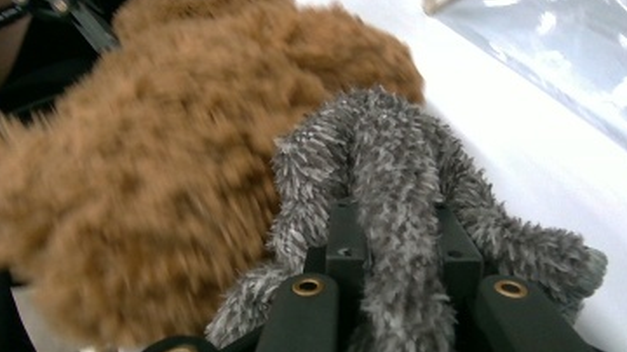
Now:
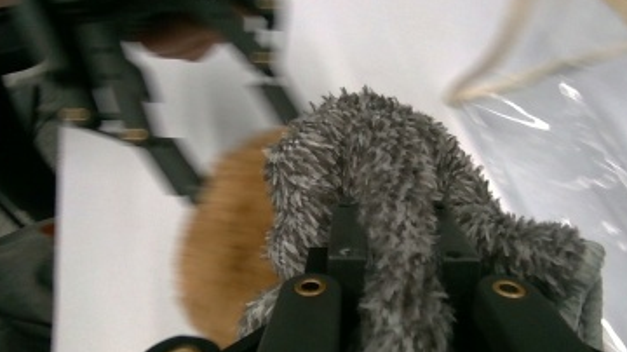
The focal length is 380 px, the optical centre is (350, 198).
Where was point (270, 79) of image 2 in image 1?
moved
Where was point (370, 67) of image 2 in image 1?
[354, 14]
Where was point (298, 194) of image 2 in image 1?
moved
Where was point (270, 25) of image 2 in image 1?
out of view
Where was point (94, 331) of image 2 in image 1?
hidden
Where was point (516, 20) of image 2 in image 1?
out of view
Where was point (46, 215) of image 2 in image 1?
hidden
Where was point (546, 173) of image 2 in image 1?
[535, 31]
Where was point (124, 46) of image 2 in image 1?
out of view
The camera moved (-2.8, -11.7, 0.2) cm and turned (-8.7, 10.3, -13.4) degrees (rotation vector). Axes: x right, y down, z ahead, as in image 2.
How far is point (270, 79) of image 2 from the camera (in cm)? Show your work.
In image 1: it moved, so can't triangulate
Estimated depth ~ 16.7 cm
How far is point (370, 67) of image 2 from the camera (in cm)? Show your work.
In image 1: (354, 14)
Lens distortion: small
Without the rotation = (354, 14) rotated by (8.7, -10.3, 13.4) degrees = (337, -66)
Parallax in y = -66 - 67 = -133 px
Pixels from centre = -66 - 198 = -264 px
Depth = (focal length * move down - pixels from centre * move ahead) / parallax = (380 * (-11.7) - (-264) * 0.2) / (-133) = (-4446 - (-52.8)) / (-133) = -4393.2 / (-133) = 33.0 cm
